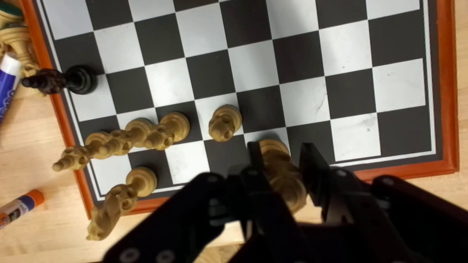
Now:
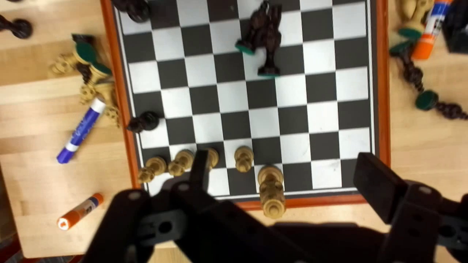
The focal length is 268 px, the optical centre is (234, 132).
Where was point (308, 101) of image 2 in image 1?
[321, 26]
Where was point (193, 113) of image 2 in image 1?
[146, 62]
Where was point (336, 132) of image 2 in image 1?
[369, 70]
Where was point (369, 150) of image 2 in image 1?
[423, 94]
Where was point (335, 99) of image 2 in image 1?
[364, 18]
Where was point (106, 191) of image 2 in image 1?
[46, 187]
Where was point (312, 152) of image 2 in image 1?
[332, 105]
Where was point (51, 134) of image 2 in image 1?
out of view
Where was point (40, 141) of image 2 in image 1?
out of view
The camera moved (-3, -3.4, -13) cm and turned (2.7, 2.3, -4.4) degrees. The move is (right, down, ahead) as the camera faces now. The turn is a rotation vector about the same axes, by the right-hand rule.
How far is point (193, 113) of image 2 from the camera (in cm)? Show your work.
In image 1: (146, 62)
Lens distortion: small
With the camera's turn undone = (146, 62) rotated by (-2.7, -2.3, 4.4) degrees = (140, 68)
Disparity in x = 140 − 193 = -53 px
Pixels from centre = 140 − 234 = -94 px
Depth = (focal length × move right − pixels from centre × move ahead) ÷ disparity = (268 × (-3) − (-94) × (-13)) ÷ (-53) = (-804 − 1222) ÷ (-53) = -2026 ÷ (-53) = 38.2 cm
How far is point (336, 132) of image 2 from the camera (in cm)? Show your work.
In image 1: (369, 70)
Lens distortion: small
With the camera's turn undone = (369, 70) rotated by (-2.7, -2.3, 4.4) degrees = (358, 94)
Disparity in y = 94 − 132 = -38 px
Pixels from centre = 94 − 132 = -38 px
Depth = (focal length × move down − pixels from centre × move ahead) ÷ disparity = (268 × (-3.4) − (-38) × (-13)) ÷ (-38) = (-911.2 − 494) ÷ (-38) = -1405.2 ÷ (-38) = 37.0 cm
